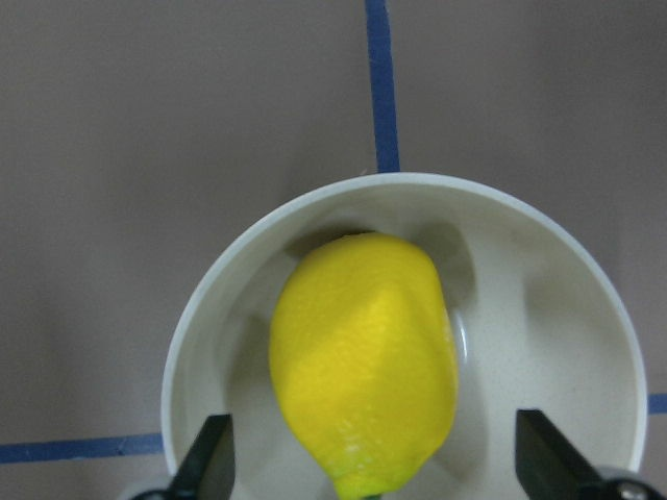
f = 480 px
From the jaws, how far left or right is the bowl at 543,327 (mm)? Answer: right: 73
Compute the distance along the gripper's forward axis from the finger tips to the bowl at 543,327. [mm] Digits only. Answer: 42
Looking through the wrist camera, do I go up or down to face the bowl at 543,327 head-on? Answer: up
Sideways and up-down adjustment to point the claw at the lemon at 362,353 (mm)? Answer: left: 3; up: 22
